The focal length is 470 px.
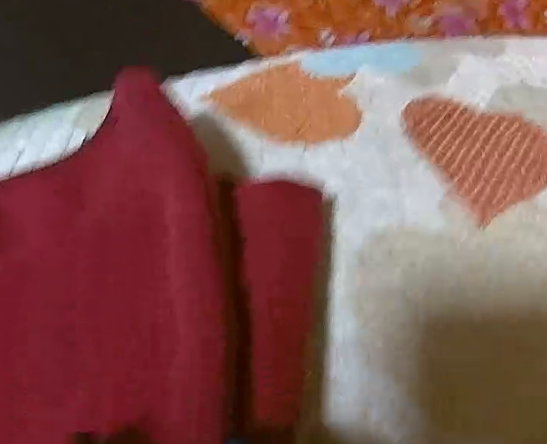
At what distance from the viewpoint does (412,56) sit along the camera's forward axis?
12.19 inches

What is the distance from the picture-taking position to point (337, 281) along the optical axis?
196 mm

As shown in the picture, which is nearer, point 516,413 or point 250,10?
point 516,413

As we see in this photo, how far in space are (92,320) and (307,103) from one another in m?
0.188

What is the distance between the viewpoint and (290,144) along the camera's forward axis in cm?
25.7

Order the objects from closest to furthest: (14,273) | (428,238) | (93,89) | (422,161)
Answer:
(14,273) → (428,238) → (422,161) → (93,89)

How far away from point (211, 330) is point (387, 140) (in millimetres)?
150

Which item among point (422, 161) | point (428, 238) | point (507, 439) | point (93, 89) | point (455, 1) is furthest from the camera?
point (93, 89)

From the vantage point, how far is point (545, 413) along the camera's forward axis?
0.147 meters

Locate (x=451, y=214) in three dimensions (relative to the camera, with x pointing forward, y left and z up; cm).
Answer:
(20.9, -8.3, 0.7)

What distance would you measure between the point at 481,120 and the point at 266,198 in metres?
0.147

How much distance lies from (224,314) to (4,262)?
0.359ft

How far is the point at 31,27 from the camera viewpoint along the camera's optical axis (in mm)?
343

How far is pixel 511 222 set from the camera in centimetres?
20.1

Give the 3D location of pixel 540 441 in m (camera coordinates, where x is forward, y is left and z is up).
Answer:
(0.141, -0.104, -0.070)

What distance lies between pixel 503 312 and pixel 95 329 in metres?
0.160

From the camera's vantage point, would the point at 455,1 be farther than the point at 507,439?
Yes

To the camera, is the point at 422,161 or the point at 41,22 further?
the point at 41,22

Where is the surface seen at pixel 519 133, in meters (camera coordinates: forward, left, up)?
(0.239, -0.141, 0.056)

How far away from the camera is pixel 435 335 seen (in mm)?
174

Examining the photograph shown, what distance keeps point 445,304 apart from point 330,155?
0.100 meters

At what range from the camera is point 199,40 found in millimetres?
359

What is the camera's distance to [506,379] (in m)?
0.158
